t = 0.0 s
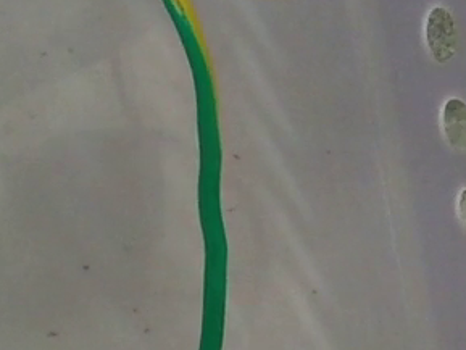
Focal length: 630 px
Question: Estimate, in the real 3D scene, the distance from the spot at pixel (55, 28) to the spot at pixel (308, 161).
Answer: My estimate is 5.2 centimeters.

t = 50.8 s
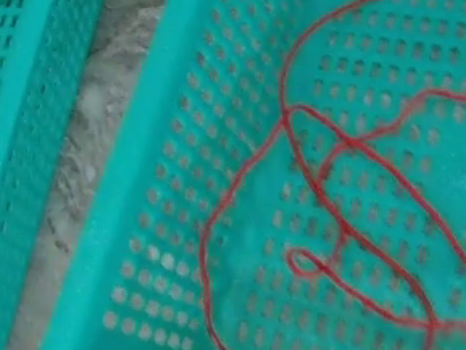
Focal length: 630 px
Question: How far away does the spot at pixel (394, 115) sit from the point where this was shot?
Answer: It's about 33.7 centimeters away.

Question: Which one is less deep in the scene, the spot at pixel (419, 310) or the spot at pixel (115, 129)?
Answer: The spot at pixel (419, 310) sits closer.

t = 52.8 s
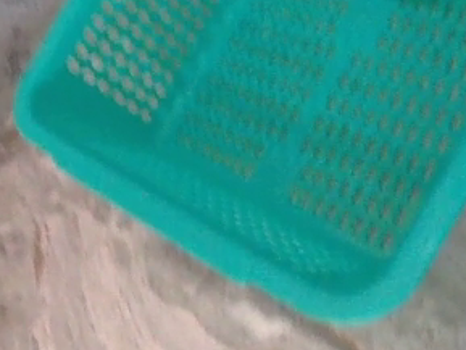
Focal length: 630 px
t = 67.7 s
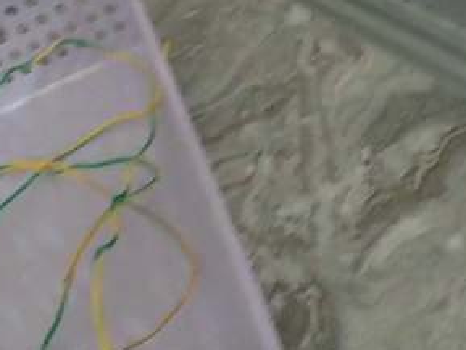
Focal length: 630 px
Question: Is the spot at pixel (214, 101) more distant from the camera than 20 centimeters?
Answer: Yes.

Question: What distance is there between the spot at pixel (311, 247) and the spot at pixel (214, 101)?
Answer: Around 12.8 centimeters.

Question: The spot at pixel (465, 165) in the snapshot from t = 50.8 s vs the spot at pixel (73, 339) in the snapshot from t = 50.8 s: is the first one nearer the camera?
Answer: No.

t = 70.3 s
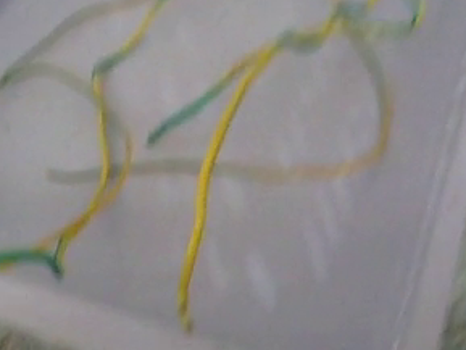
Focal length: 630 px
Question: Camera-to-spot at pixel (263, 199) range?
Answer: Approximately 24.4 centimeters.

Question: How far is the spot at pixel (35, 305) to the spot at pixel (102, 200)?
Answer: It comes to 11.4 centimeters.

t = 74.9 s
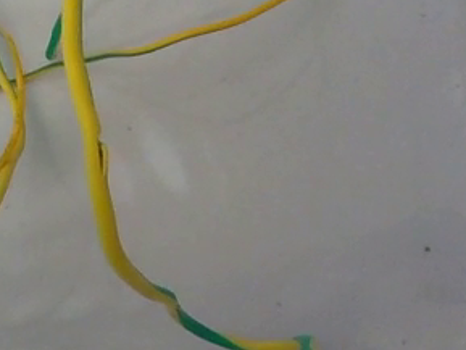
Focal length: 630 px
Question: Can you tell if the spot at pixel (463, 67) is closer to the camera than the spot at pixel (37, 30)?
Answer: Yes.

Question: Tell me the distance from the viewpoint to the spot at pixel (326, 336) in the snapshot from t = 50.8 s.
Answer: It's roughly 30.7 centimeters from the lens.

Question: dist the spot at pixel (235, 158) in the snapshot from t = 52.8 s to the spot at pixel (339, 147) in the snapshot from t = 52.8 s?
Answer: Somewhere around 6.8 centimeters.

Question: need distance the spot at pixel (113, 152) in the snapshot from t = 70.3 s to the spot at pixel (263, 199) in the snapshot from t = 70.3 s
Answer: About 6.9 centimeters apart.

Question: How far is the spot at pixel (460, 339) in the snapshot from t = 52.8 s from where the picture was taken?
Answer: 33.0 centimeters from the camera.

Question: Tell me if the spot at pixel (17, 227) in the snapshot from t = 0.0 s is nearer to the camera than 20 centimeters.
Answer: Yes.

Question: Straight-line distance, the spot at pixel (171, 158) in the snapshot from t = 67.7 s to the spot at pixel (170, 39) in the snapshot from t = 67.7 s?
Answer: I get 11.8 centimeters.

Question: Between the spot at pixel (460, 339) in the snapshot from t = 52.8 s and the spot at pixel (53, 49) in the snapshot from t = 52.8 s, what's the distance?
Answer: I'd say 27.9 centimeters.

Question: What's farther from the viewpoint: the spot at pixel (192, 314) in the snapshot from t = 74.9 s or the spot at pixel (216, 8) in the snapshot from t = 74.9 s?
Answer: Looks like the spot at pixel (216, 8) in the snapshot from t = 74.9 s.

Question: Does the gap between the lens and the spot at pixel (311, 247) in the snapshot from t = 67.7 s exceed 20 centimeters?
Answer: Yes.

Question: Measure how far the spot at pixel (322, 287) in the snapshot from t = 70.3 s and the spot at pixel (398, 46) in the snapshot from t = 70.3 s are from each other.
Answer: About 11.9 centimeters apart.

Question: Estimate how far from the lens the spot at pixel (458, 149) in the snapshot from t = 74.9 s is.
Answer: Its depth is about 14.5 centimeters.

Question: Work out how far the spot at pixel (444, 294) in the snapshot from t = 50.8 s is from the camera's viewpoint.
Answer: Roughly 30.4 centimeters from the viewpoint.

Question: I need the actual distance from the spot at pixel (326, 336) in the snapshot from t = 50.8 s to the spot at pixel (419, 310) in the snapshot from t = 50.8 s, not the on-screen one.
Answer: 4.5 centimeters

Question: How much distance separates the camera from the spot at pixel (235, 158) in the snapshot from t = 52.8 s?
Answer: That's 41.6 centimeters.

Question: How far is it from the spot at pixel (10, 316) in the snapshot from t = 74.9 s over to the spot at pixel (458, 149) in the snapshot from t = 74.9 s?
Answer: I get 12.1 centimeters.

